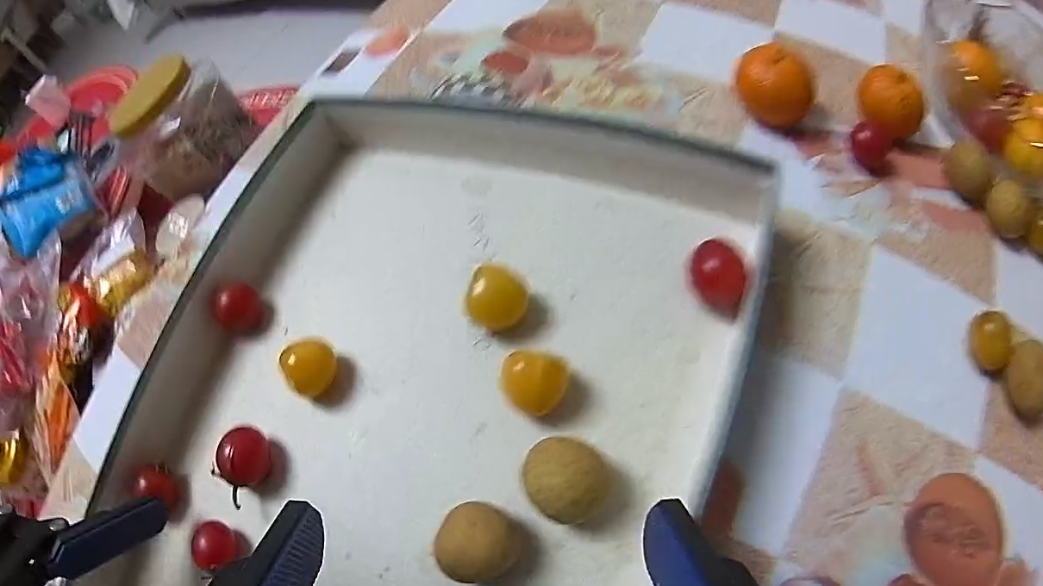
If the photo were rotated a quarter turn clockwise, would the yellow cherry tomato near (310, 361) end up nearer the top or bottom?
top
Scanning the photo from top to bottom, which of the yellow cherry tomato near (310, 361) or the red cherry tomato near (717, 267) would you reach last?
the yellow cherry tomato
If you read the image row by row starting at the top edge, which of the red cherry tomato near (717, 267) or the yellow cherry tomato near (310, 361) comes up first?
the red cherry tomato
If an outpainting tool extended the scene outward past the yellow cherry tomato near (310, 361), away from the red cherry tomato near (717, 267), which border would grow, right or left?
left
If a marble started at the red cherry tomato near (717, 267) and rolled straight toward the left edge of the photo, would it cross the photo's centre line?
yes
